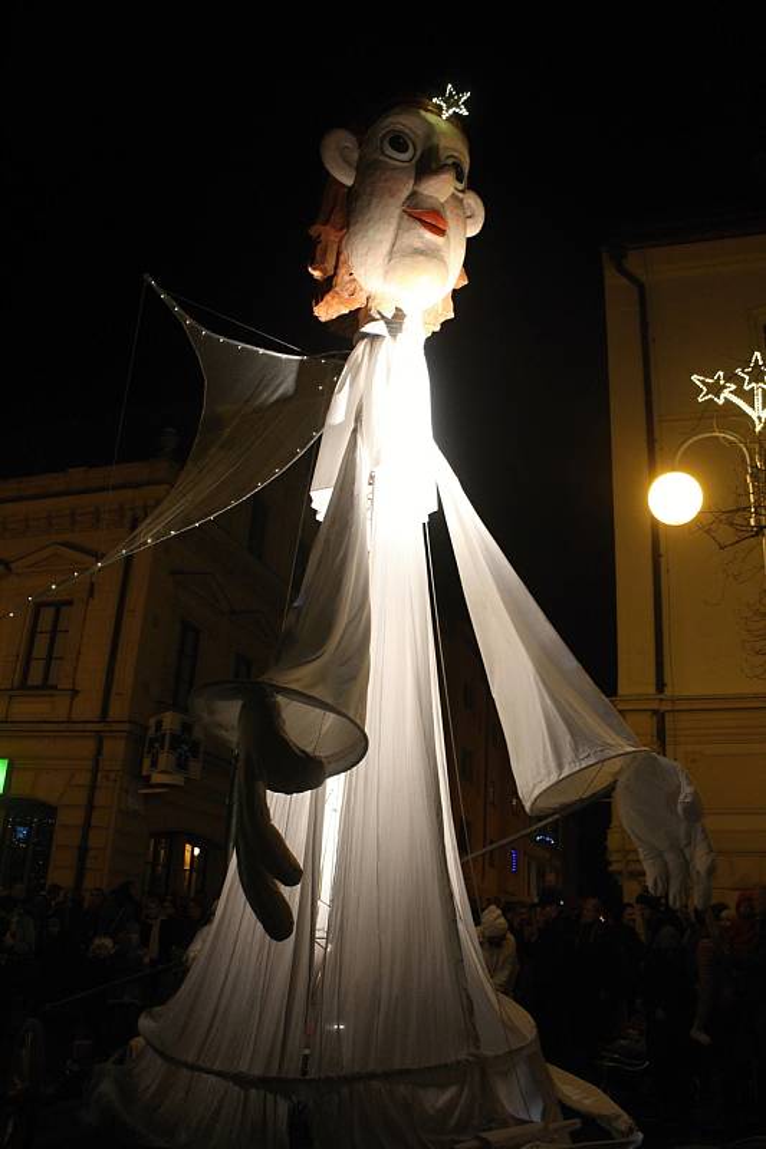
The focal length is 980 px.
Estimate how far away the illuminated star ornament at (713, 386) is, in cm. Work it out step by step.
Endpoints: (692, 386), (736, 386)
True size ~ 36.4 cm
Size in the image = 736 - 692 = 44 px
Depth = focal length * true size / size in the image = 980 * 36.4 / 44 = 810.7 cm
